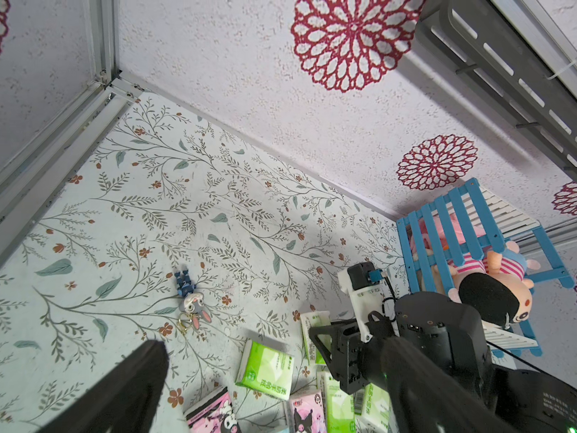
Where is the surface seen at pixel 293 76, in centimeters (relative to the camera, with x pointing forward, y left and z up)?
(48.2, -0.9, 26.3)

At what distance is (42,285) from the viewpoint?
0.28 meters

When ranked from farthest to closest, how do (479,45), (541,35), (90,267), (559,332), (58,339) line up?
(559,332) > (541,35) > (479,45) > (90,267) > (58,339)

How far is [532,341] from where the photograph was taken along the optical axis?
23.39 inches

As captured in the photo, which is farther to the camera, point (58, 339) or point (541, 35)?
point (541, 35)

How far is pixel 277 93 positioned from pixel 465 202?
51.6cm

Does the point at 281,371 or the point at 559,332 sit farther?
the point at 559,332

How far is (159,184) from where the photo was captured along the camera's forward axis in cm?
40.6

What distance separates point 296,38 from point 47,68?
1.309 ft

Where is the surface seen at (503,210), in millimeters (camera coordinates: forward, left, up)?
(638, -554, 15)

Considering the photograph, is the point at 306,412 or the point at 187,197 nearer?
the point at 306,412

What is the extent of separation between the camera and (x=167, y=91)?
525mm

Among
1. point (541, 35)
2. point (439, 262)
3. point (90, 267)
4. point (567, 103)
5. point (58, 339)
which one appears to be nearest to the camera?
point (58, 339)

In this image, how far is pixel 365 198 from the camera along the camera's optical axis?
72.2 centimetres

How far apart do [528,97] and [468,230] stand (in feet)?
0.91

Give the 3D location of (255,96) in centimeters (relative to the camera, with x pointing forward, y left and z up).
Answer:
(52.1, 7.3, 24.3)

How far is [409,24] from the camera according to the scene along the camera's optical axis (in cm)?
40.2

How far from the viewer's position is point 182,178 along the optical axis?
43.4 cm

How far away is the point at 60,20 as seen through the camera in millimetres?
346

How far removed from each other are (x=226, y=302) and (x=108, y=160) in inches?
11.21

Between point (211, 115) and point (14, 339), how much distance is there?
0.48 m

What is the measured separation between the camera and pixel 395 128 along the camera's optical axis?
1.803ft

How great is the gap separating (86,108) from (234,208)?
0.31m
